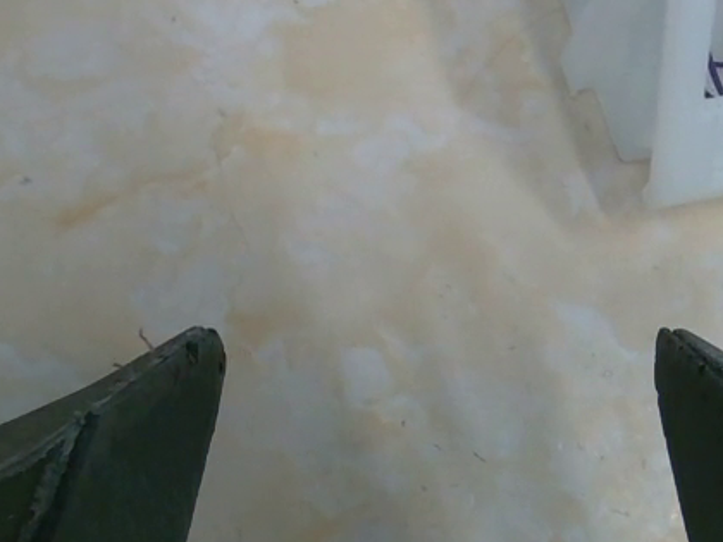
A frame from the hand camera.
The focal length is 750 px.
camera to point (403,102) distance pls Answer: 23.5 centimetres
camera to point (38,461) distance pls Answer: 8.9 centimetres
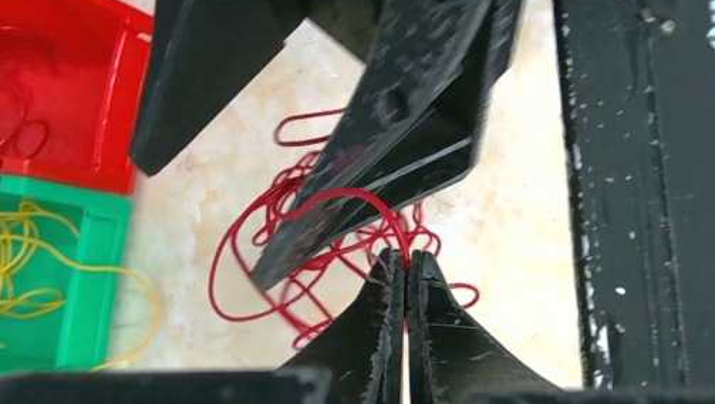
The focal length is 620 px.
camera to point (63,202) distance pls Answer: 37.1 centimetres
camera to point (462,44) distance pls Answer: 12.7 centimetres
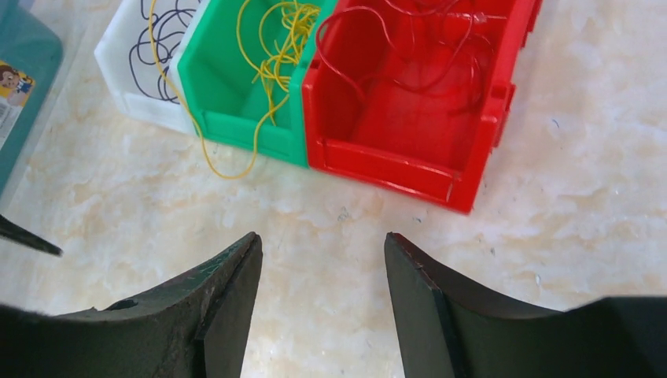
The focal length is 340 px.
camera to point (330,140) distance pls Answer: 24.1 centimetres
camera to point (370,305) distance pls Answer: 24.4 centimetres
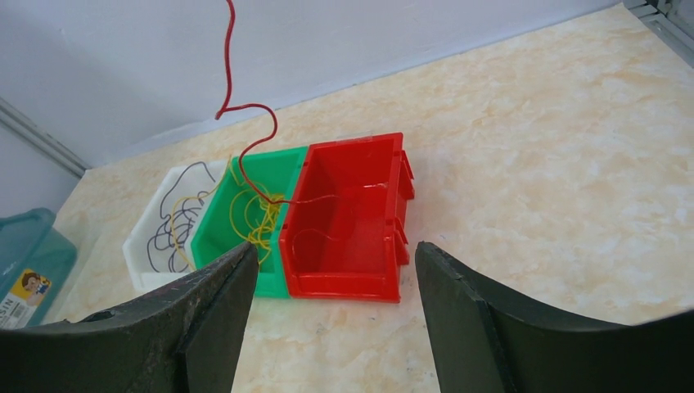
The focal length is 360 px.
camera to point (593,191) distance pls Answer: 35.8 centimetres
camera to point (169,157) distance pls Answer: 73.1 centimetres
